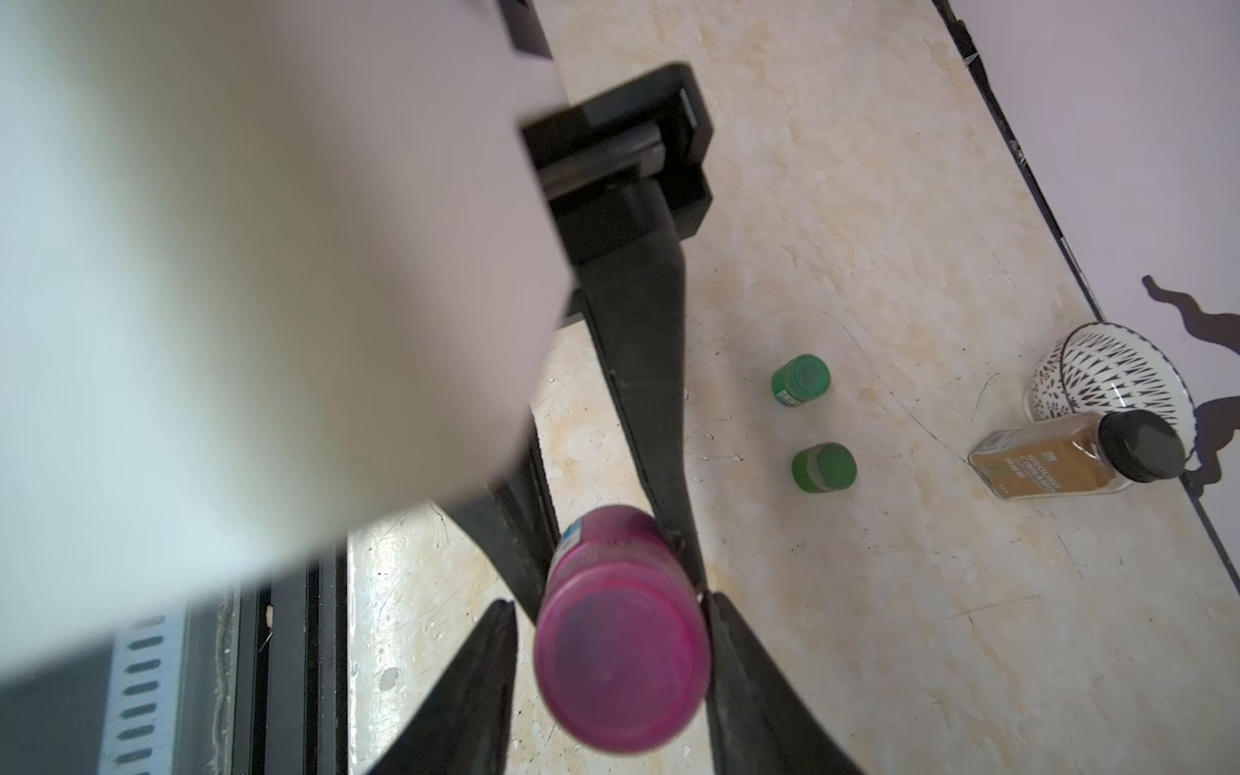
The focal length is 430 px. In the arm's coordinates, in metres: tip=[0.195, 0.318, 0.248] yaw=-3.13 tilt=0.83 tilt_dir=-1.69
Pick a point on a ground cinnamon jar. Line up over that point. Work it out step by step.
Ground cinnamon jar: at (1046, 463)
Going straight down, the gripper lands at: (607, 621)
Error right in the picture ≈ 0.348 m
Error up in the picture ≈ 0.070 m
Picture right, in the arm's axes = (cos(yaw), sin(yaw)) = (cos(-3.13), sin(-3.13)) = (-1.000, -0.012)
Picture up, in the arm's axes = (-sin(yaw), cos(yaw)) = (0.012, -1.000)
Move = error right × picture right + error up × picture up = 0.348 × (-1.000, -0.012) + 0.070 × (0.012, -1.000) = (-0.347, -0.074) m
Target = tip + move = (0.195, 0.318) + (-0.347, -0.074) = (-0.152, 0.244) m
Length of the move = √((-0.347)² + (-0.074)²) = 0.355 m
Lined up before moving (within 0.02 m)? 0.355 ≥ 0.02, so no
